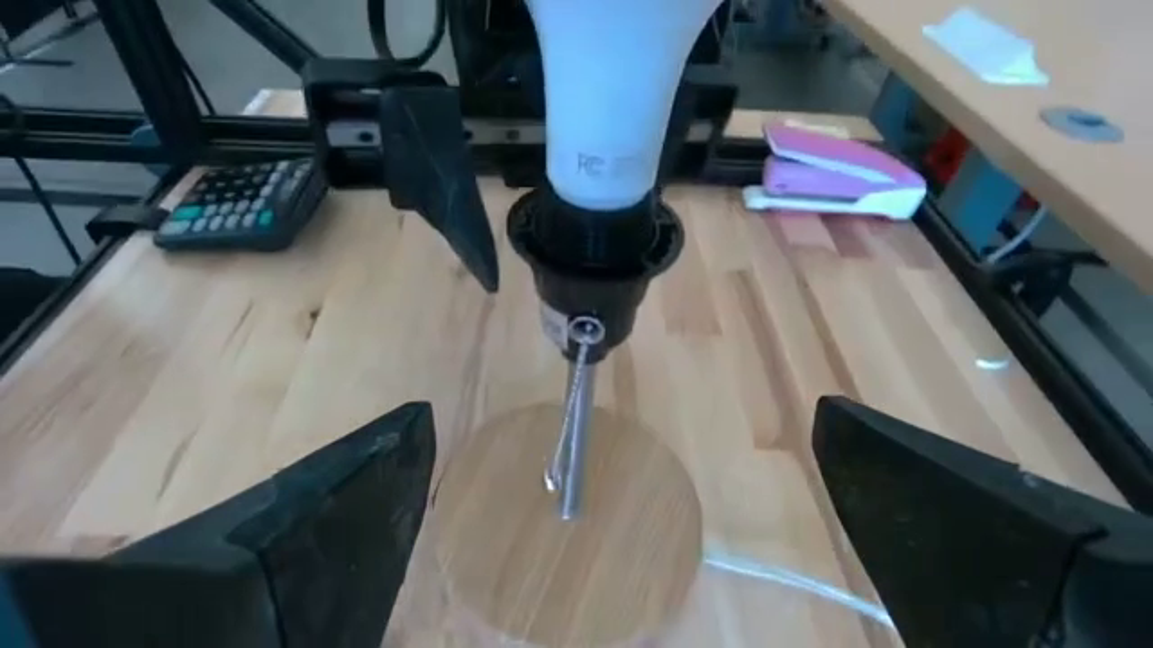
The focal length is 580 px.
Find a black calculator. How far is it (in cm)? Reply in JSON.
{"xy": [240, 195], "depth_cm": 48.1}
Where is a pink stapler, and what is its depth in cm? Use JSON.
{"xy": [845, 171], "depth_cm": 51.9}
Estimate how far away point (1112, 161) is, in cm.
51.9
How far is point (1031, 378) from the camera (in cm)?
42.2
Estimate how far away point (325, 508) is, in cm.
6.7
